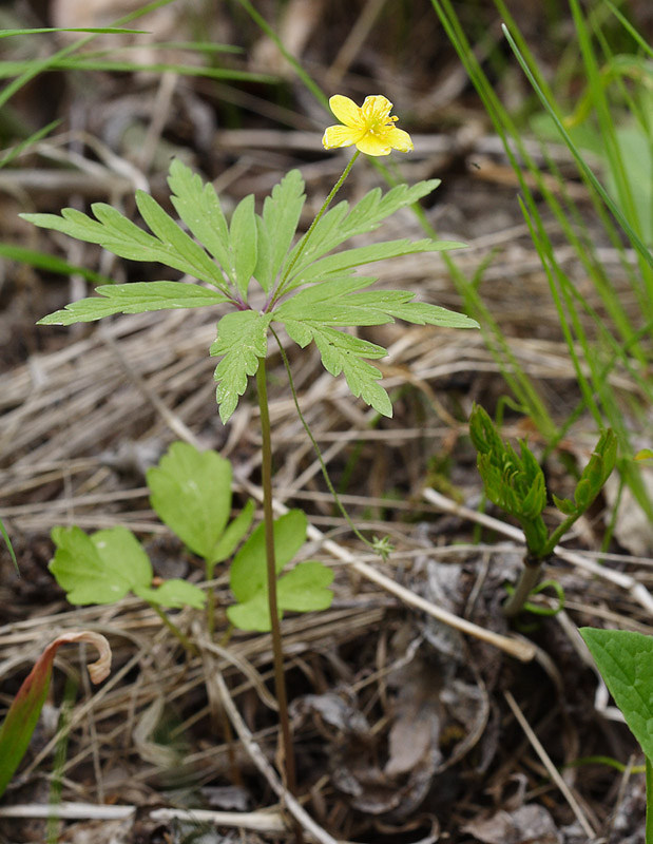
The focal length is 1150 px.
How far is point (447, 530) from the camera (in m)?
0.323
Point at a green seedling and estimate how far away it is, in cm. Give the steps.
Position in the image: (270, 286)
Edges: (291, 787), (339, 96)
Apparent span = √((339 - 291)² + (787 - 96)²) = 693 px
Physical span ≈ 13.9 cm
Distance from the camera = focal length × physical span / apparent span = 1150 × 13.9 / 693 = 23.1 cm
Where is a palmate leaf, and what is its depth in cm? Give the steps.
Position in the image: (136, 237)
Edges: (22, 214), (218, 269)
Apparent span = √((218 - 22)² + (269 - 214)²) = 204 px
Physical span ≈ 4.1 cm
Distance from the camera = focal length × physical span / apparent span = 1150 × 4.1 / 204 = 23.1 cm
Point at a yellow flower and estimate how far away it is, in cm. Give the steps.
Position in the image: (365, 127)
Edges: (329, 107), (411, 141)
Apparent span = √((411 - 329)² + (141 - 107)²) = 89 px
Physical span ≈ 1.7 cm
Distance from the camera = focal length × physical span / apparent span = 1150 × 1.7 / 89 = 22.0 cm
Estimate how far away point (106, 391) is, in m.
0.376
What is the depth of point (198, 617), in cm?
29.4
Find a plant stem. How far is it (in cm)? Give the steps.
Position in the image: (272, 579)
Edges: (260, 358), (291, 791)
Apparent span = √((291 - 260)² + (791 - 358)²) = 434 px
Physical span ≈ 9.3 cm
Distance from the camera = focal length × physical span / apparent span = 1150 × 9.3 / 434 = 24.6 cm
